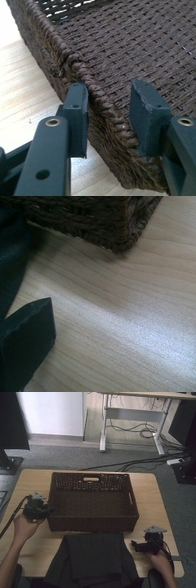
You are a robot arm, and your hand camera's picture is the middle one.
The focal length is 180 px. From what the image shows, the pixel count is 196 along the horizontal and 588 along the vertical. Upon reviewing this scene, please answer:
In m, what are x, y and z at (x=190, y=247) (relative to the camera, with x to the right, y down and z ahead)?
(0.065, -0.033, 0.116)

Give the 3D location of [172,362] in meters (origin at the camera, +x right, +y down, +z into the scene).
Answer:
(0.039, 0.035, 0.087)

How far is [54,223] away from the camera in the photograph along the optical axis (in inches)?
4.66

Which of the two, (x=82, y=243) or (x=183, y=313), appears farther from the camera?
(x=82, y=243)

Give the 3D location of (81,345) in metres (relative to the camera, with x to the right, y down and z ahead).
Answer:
(-0.009, 0.028, 0.098)

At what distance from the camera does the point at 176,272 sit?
109 mm

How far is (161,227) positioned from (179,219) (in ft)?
0.056

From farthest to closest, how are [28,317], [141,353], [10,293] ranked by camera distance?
[10,293], [141,353], [28,317]

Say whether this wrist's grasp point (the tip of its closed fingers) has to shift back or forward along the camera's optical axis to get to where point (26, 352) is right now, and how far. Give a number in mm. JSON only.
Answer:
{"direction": "back", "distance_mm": 42}

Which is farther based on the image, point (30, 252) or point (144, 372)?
point (30, 252)

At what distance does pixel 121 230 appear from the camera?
9.8cm

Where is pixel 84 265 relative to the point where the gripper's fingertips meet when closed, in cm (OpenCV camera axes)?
(-3.5, -2.6, 1.2)

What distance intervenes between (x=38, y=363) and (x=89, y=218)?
7.7 cm

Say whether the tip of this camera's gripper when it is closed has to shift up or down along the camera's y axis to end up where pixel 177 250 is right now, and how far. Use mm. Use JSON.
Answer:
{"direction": "up", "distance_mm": 37}

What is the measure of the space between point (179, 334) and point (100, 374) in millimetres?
47

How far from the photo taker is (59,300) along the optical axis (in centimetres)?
11.2

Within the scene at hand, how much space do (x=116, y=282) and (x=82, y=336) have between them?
0.038 m

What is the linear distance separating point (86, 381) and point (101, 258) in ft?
0.247

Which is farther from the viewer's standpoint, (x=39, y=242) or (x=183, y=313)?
(x=39, y=242)

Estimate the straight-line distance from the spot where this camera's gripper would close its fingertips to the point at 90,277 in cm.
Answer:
3.6

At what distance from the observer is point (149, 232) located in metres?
0.127

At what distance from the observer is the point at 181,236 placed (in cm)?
12.1

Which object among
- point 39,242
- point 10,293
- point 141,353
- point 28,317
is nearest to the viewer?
point 28,317

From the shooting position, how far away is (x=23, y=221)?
115mm

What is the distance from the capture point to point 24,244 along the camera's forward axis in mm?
117

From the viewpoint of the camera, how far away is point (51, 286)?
0.117 metres
